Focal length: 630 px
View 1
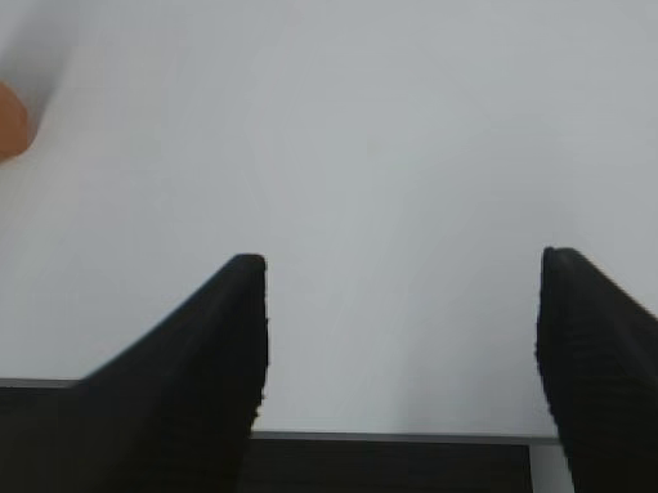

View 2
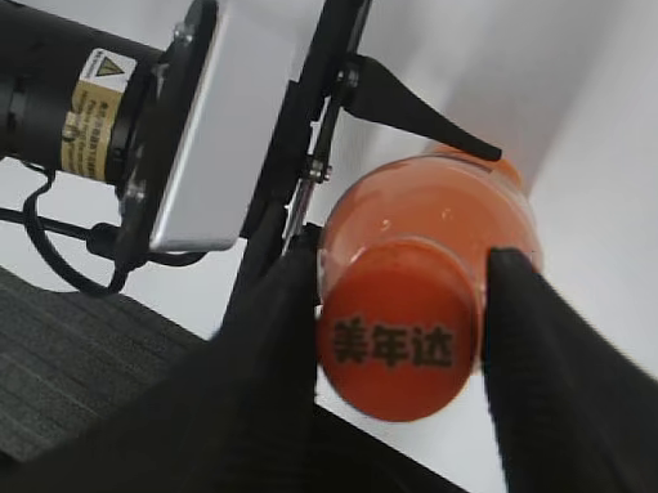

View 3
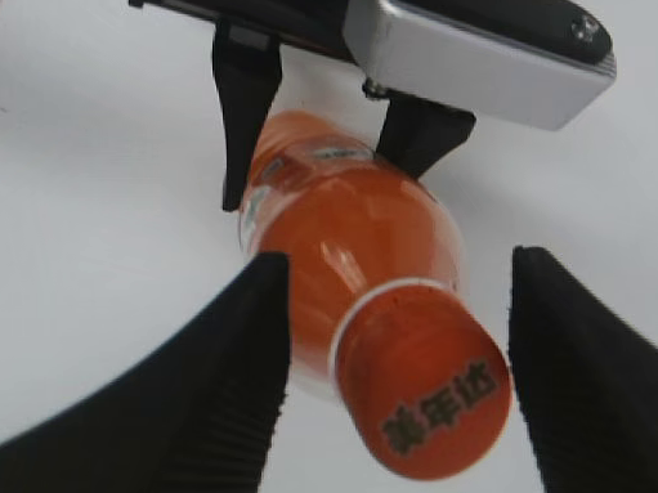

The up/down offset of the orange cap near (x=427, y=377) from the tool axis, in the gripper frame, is 0.5 centimetres down.
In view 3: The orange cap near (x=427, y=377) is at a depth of 10.9 centimetres.
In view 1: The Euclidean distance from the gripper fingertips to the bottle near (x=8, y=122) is 39.8 centimetres.
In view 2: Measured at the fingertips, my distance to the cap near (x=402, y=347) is 1.2 centimetres.
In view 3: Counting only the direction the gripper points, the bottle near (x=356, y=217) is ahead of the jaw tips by 2.8 centimetres.
